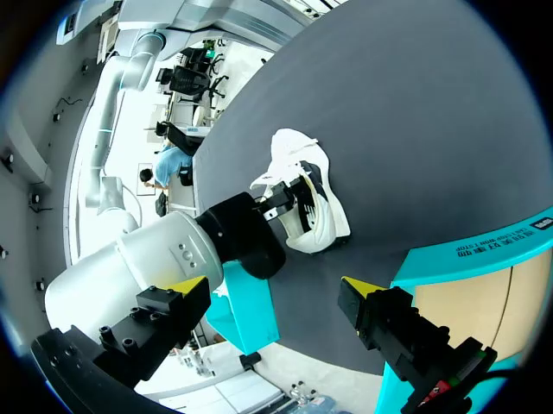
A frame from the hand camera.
Tell me the distance from the viewpoint to the surface at [315, 156]. (in cm) Leave out the unit.
Answer:
35.2
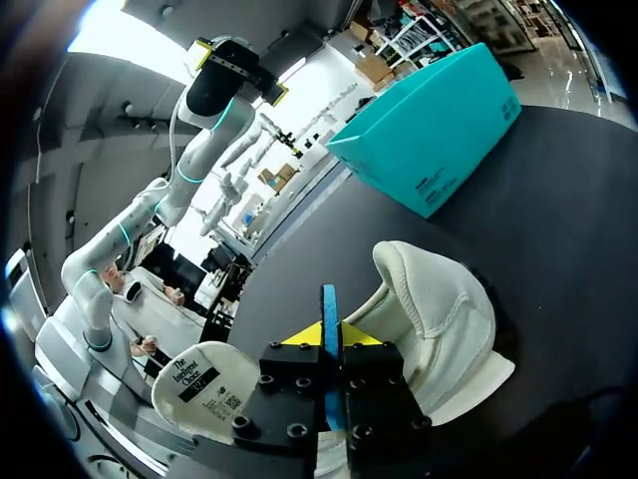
Tell me the distance from the viewpoint to the surface at [193, 245]. (in cm) Leave out the unit.
Answer:
475.8
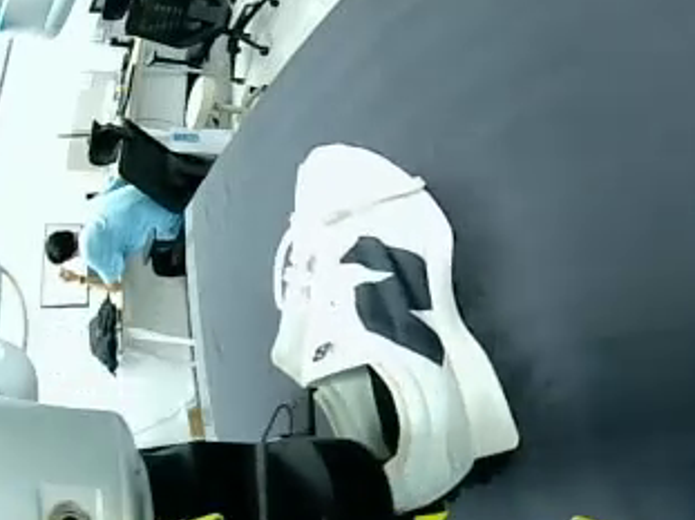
Tell me the distance from the viewpoint to the surface at [555, 108]. (in cm) Leave out the unit.
Answer:
35.1
